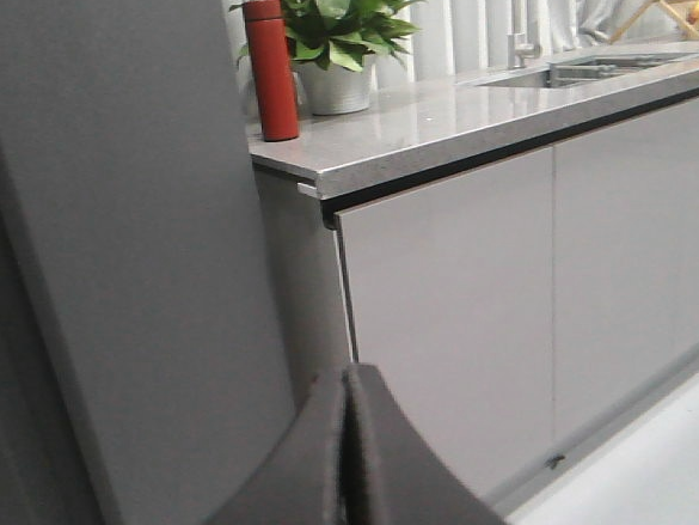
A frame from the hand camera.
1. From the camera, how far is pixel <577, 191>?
Depth: 121cm.
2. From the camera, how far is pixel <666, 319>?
Depth: 155cm.
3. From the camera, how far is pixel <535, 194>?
Depth: 114cm.
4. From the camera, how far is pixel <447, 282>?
Depth: 105cm.
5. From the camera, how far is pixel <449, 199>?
Depth: 100cm.
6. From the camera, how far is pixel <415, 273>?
Depth: 100cm.
